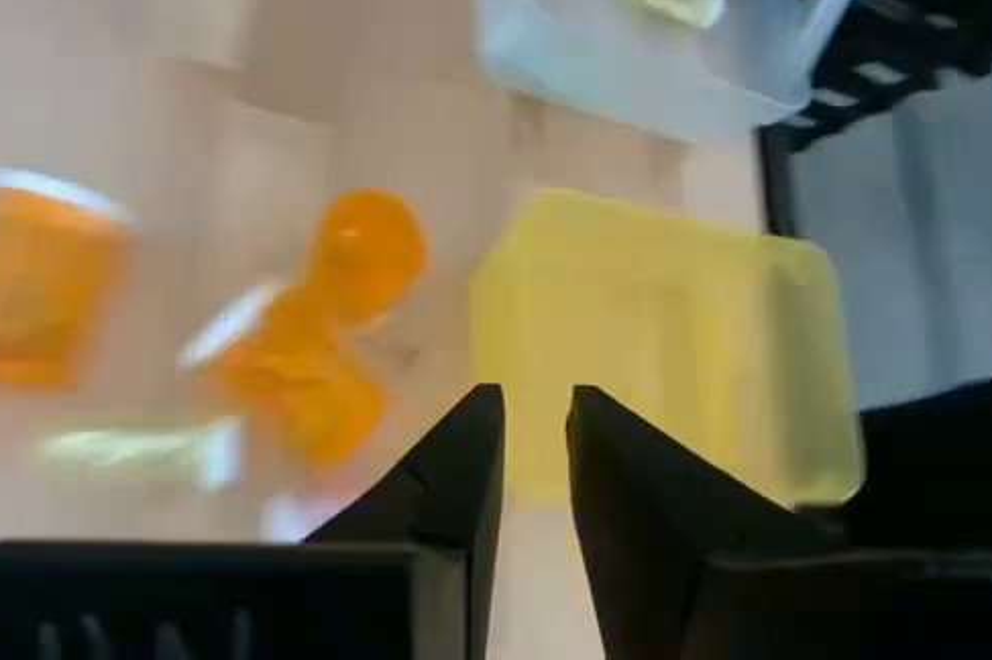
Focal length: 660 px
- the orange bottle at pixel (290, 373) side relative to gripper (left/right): left
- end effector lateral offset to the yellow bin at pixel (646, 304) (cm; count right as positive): 8.3
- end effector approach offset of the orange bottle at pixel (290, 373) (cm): 11.8
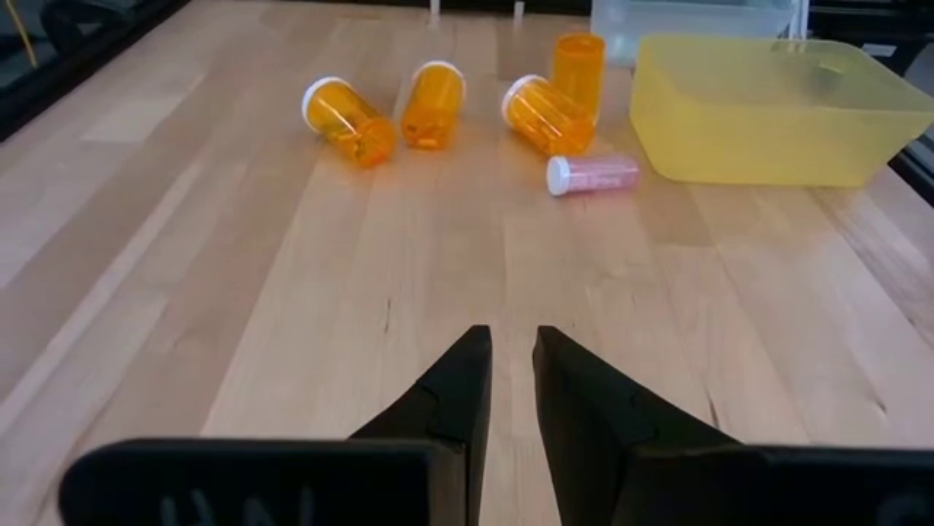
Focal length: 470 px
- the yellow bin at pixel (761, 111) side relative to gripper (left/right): right
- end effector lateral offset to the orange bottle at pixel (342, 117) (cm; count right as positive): -10.6
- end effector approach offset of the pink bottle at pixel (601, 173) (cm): 24.7
